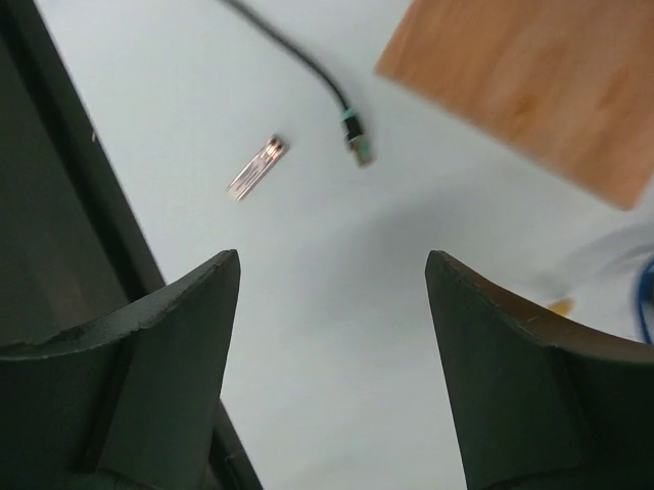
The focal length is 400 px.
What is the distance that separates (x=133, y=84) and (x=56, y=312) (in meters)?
0.21

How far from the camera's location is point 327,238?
1.081 feet

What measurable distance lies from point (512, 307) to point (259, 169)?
27.3 centimetres

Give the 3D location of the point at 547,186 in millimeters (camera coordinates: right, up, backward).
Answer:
(170, 48, -313)

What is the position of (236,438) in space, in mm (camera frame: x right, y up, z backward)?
(-80, -161, -333)

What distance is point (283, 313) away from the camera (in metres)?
0.33

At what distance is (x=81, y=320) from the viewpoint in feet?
1.11

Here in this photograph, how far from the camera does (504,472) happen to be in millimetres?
88

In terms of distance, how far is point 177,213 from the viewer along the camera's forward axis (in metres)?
0.34

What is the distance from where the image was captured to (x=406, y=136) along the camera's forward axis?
32.5 cm

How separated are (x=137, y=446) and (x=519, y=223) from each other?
0.31 m

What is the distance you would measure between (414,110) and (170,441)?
30.0 cm

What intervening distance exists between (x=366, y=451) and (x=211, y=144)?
286 mm

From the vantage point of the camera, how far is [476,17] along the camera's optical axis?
31.4 centimetres

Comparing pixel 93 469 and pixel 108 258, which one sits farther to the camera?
pixel 108 258

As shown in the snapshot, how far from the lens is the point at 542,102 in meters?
0.31

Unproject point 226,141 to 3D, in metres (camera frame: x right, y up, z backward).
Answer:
(-0.089, 0.089, -0.336)

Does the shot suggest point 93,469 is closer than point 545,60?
Yes

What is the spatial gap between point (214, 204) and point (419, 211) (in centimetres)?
17.1

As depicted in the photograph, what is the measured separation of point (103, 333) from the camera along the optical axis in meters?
0.07
